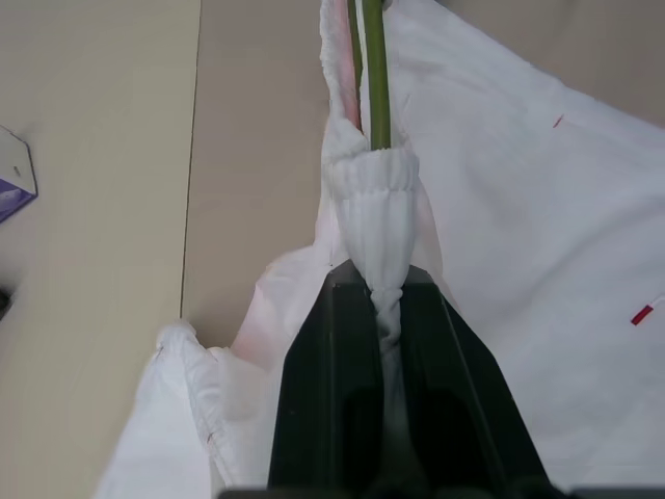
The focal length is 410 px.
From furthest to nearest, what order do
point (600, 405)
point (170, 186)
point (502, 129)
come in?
point (170, 186), point (502, 129), point (600, 405)

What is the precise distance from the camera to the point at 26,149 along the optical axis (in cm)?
43.9

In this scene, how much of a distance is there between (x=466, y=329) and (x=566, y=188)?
0.212m

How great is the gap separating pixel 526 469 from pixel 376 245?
0.040 metres

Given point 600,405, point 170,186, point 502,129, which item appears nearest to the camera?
point 600,405

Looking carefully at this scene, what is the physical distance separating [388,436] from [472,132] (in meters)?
0.239

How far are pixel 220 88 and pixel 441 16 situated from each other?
0.650 feet

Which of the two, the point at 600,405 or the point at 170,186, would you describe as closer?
the point at 600,405

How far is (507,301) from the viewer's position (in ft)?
0.755

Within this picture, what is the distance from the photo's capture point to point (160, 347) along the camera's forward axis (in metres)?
0.266

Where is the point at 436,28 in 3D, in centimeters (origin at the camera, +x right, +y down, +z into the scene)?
(8.3, -17.7, 32.2)

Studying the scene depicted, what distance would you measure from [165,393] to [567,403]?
0.227 metres

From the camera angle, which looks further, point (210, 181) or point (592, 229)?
point (210, 181)

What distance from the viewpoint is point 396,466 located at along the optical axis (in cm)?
6.4

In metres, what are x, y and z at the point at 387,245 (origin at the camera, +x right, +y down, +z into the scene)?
(0.010, -0.001, 0.072)

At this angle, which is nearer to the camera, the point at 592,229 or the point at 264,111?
the point at 592,229

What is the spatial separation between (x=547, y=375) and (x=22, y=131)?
55.5cm

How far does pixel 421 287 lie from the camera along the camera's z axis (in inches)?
2.83

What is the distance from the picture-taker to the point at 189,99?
379mm

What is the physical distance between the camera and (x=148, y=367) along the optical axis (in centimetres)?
26.9

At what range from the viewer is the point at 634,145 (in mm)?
235

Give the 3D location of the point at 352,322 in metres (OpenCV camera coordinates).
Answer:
(0.003, 0.011, 0.065)

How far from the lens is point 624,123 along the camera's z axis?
240 mm
